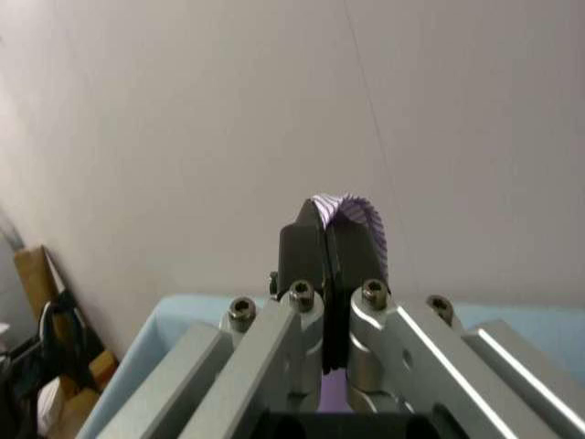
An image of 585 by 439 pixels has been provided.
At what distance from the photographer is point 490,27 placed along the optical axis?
412 mm

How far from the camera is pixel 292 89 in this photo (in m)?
0.65

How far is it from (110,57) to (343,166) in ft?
3.06

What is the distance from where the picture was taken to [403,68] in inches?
19.66

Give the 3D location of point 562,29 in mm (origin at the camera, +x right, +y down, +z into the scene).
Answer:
(345, -181, 371)

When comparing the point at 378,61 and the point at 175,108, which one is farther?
the point at 175,108

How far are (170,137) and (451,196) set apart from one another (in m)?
0.85

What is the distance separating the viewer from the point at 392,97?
527 mm

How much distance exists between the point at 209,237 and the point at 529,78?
934 mm

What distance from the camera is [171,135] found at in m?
0.99

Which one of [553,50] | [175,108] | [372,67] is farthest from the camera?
[175,108]

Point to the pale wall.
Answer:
(184, 118)

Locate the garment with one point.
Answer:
(377,230)

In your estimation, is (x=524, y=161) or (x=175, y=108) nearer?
(x=524, y=161)

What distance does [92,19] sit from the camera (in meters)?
1.03

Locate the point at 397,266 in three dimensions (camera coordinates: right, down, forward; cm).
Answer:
(23.3, 7.3, 64.1)

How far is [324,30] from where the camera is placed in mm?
559

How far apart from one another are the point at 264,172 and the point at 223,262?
39.5 centimetres

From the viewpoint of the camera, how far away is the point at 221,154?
871 mm
